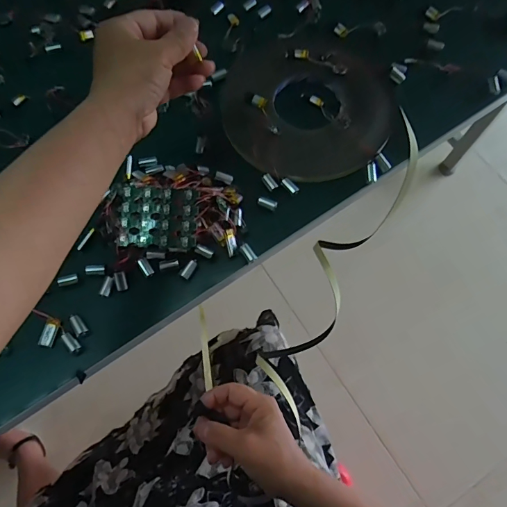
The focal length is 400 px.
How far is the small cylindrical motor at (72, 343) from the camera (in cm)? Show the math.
Endpoints: (63, 331), (78, 352)
Actual size: about 2.3 cm
Size in pixels = sqrt((78 - 63)^2 + (352 - 331)^2) = 26 px
Distance = focal length * actual size / size in pixels = 400 * 2.3 / 26 = 35.4 cm
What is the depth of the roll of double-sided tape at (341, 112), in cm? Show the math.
Endpoints: (219, 105), (393, 105)
Actual size: about 19.7 cm
Size in pixels = 393 - 219 = 174 px
Distance = focal length * actual size / size in pixels = 400 * 19.7 / 174 = 45.3 cm
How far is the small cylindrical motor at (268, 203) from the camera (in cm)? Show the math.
Endpoints: (257, 199), (276, 207)
Actual size: about 2.2 cm
Size in pixels = sqrt((276 - 257)^2 + (207 - 199)^2) = 21 px
Distance = focal length * actual size / size in pixels = 400 * 2.2 / 21 = 41.9 cm
